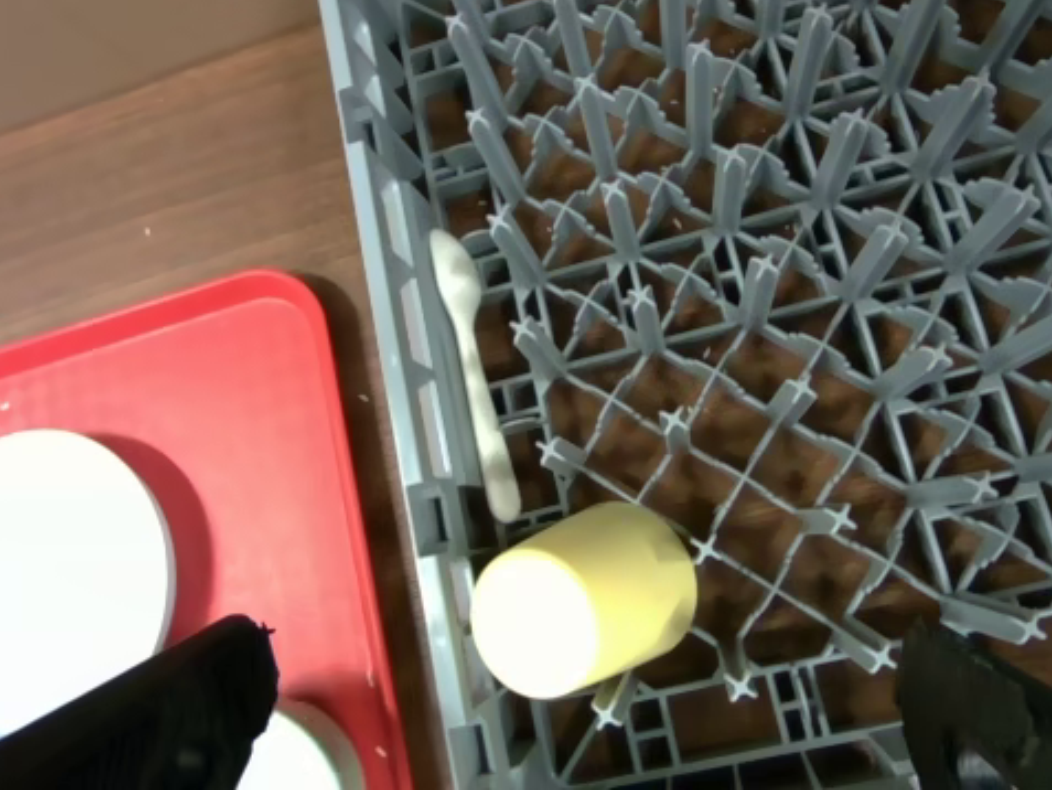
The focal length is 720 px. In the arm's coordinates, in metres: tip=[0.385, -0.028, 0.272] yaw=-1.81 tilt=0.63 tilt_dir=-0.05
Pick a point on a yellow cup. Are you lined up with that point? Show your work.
Yellow cup: pixel (583, 599)
Spot straight below the gripper: (647, 571)
Error right in the image ≈ -0.023 m
Error up in the image ≈ -0.009 m
Image right, in the arm's axes = (cos(yaw), sin(yaw)) = (cos(-1.81), sin(-1.81)) = (-0.237, -0.972)
Image up, in the arm's axes = (-sin(yaw), cos(yaw)) = (0.972, -0.237)
Move = error right * image right + error up * image up = -0.023 * (-0.237, -0.972) + (-0.009) * (0.972, -0.237) = (-0.003, 0.024) m
Goal = tip + move = (0.385, -0.028) + (-0.003, 0.024) = (0.382, -0.004) m
Length of the move = sqrt((-0.003)^2 + 0.024^2) = 0.024 m
Lined up (within 0.02 m)? 0.024 >= 0.02, so no
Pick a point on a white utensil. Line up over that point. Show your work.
White utensil: pixel (457, 279)
Spot straight below the gripper: (647, 571)
Error right in the image ≈ -0.099 m
Error up in the image ≈ 0.145 m
Image right, in the arm's axes = (cos(yaw), sin(yaw)) = (cos(-1.81), sin(-1.81)) = (-0.237, -0.972)
Image up, in the arm's axes = (-sin(yaw), cos(yaw)) = (0.972, -0.237)
Move = error right * image right + error up * image up = -0.099 * (-0.237, -0.972) + 0.145 * (0.972, -0.237) = (0.164, 0.062) m
Goal = tip + move = (0.385, -0.028) + (0.164, 0.062) = (0.549, 0.034) m
Length of the move = sqrt(0.164^2 + 0.062^2) = 0.175 m
Lined up to begin with (within 0.02 m)? 0.175 >= 0.02, so no
